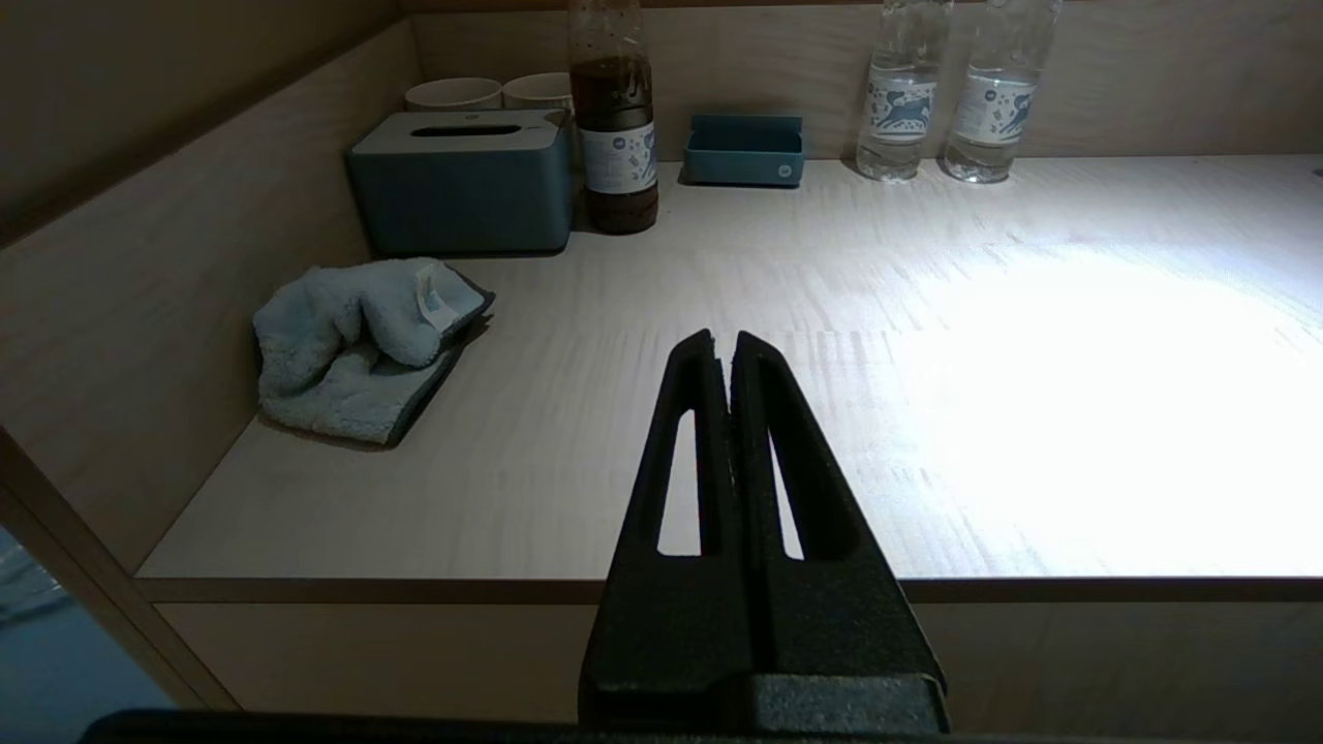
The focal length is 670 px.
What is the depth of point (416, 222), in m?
0.532
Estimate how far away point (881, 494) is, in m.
0.344
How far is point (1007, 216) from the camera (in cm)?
59.9
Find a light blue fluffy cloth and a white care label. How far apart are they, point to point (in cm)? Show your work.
Light blue fluffy cloth: at (360, 323), depth ≈ 40.9 cm
White care label: at (897, 104), depth ≈ 61.7 cm
Difference in the image plane ≈ 45.8 cm
Depth difference = 61.7 - 40.9 = 20.8 cm
Straight-line distance = √(difference in the image plane² + depth difference²) = √(45.8² + 20.8²) = 50.3 cm
